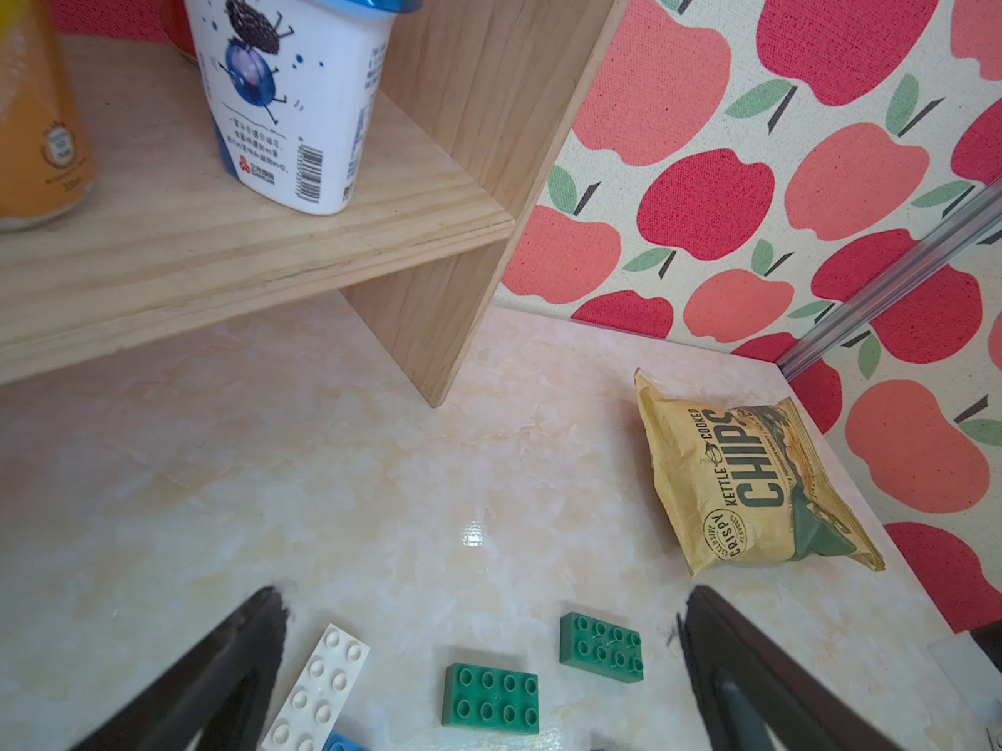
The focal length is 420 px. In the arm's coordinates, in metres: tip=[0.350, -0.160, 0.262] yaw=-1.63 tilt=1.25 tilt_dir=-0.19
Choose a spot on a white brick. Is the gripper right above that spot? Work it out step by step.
White brick: pixel (317, 689)
Spot straight below the gripper: (347, 723)
Offset right in the picture: about -0.023 m
Offset up in the picture: about 0.013 m
Picture right, in the arm's axes = (cos(yaw), sin(yaw)) = (cos(-1.63), sin(-1.63)) = (-0.059, -0.998)
Picture up, in the arm's axes = (-sin(yaw), cos(yaw)) = (0.998, -0.059)
Move = offset right * picture right + offset up * picture up = -0.023 * (-0.059, -0.998) + 0.013 * (0.998, -0.059) = (0.014, 0.022) m
Target = tip + move = (0.350, -0.160) + (0.014, 0.022) = (0.364, -0.138) m
Distance to move = sqrt(0.014^2 + 0.022^2) = 0.026 m
Lined up (within 0.02 m)? 0.026 >= 0.02, so no
